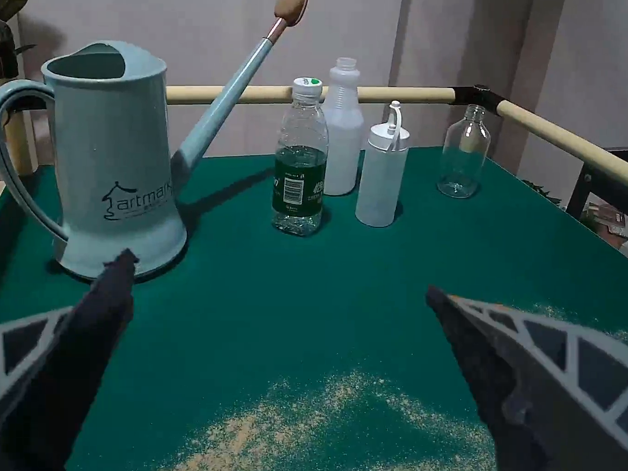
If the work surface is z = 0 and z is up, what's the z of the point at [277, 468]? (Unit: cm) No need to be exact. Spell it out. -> zero centimetres
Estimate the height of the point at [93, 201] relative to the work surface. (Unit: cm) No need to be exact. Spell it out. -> nine centimetres
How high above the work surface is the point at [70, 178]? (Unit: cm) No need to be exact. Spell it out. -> eleven centimetres
